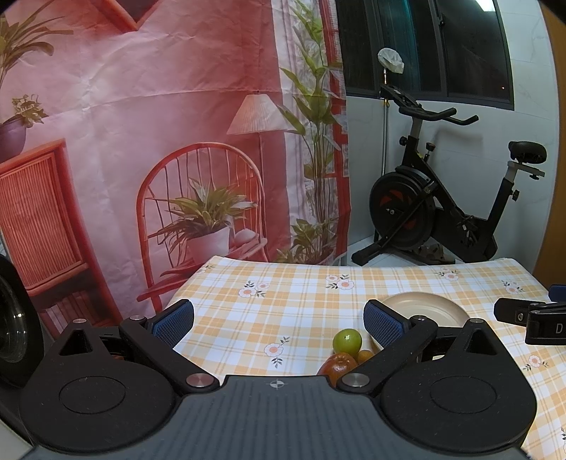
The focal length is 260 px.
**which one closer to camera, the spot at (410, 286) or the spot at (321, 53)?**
The spot at (410, 286).

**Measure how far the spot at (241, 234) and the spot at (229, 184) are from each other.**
Around 6.5 inches.

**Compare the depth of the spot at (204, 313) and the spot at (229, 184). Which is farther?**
The spot at (229, 184).

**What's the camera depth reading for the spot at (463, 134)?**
Around 45.5 inches.

